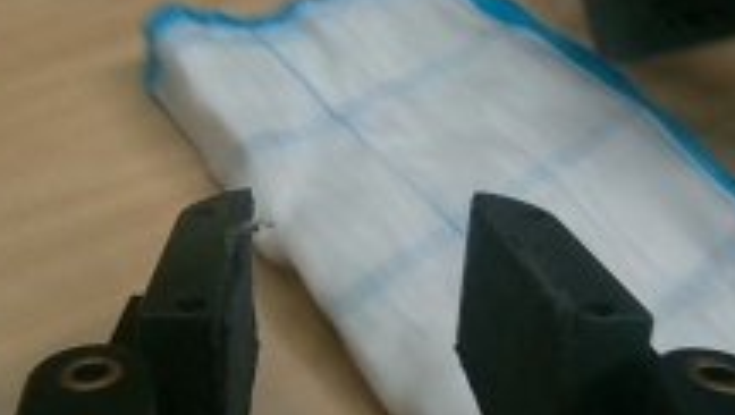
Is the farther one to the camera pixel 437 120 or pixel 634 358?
pixel 437 120

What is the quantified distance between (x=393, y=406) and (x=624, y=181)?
106mm

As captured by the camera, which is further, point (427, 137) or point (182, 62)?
point (427, 137)

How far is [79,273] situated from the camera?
0.529ft

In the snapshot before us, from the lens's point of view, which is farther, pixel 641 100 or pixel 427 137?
pixel 641 100

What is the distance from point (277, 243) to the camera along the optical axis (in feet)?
0.558

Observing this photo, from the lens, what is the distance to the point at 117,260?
6.54 inches

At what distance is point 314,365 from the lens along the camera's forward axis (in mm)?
162

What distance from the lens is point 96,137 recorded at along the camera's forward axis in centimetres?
18.7

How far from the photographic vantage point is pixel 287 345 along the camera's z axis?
164 millimetres

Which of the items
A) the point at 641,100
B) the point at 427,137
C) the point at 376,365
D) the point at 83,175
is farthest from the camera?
the point at 641,100

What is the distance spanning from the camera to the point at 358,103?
20.7 centimetres

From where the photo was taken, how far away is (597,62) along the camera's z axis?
0.243m

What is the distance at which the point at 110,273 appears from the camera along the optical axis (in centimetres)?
16.3

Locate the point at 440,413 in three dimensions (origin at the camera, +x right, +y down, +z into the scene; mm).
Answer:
(14, 42, 150)

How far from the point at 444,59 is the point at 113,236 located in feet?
0.380

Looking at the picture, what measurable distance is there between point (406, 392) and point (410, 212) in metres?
0.050

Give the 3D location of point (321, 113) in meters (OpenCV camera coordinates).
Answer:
(-0.013, -0.025, 0.197)

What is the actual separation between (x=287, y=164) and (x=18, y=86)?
0.078m

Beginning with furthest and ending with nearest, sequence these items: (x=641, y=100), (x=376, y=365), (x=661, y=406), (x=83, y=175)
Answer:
(x=641, y=100), (x=83, y=175), (x=376, y=365), (x=661, y=406)

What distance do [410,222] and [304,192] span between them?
0.090 feet

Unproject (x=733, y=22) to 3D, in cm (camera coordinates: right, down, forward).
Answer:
(9.1, -4.7, 19.7)

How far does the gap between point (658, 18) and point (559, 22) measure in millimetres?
70
